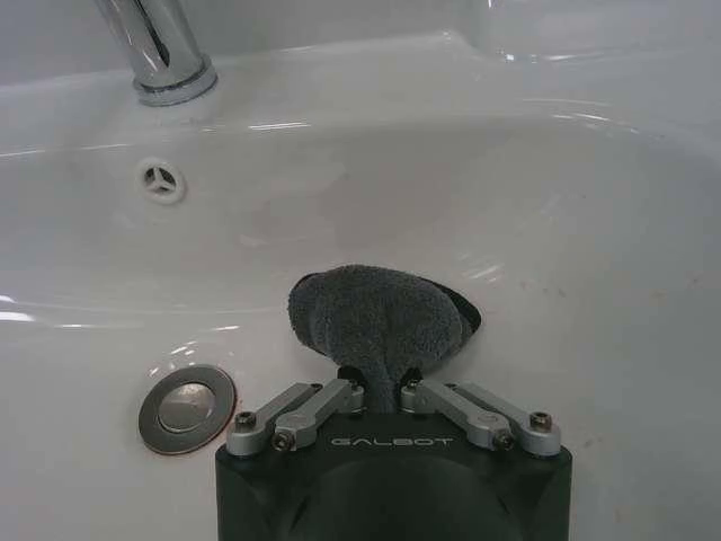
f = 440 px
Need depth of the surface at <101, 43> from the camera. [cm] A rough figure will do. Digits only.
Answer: 29
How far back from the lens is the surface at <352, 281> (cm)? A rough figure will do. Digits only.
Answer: 19
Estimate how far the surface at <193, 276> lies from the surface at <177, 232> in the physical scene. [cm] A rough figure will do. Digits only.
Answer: 3
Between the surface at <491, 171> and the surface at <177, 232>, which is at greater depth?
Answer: surface at <177, 232>
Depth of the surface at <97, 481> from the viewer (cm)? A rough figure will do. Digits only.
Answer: 25
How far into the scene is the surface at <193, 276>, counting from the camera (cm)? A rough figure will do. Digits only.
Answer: 29
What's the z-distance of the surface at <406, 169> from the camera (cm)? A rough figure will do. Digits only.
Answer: 23
